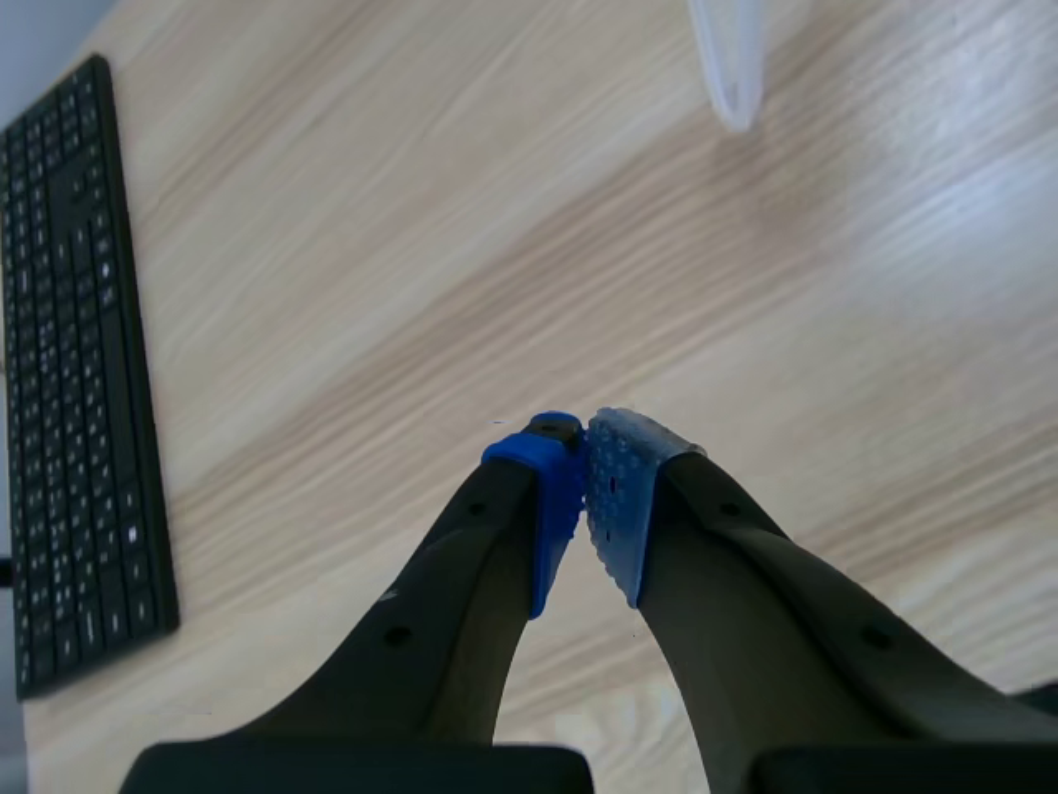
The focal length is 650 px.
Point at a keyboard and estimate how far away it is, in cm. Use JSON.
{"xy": [83, 364], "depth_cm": 37.5}
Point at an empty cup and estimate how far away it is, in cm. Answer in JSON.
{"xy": [728, 58], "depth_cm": 22.5}
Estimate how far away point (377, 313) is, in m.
0.29
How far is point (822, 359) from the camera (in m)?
0.19
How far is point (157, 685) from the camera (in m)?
0.31
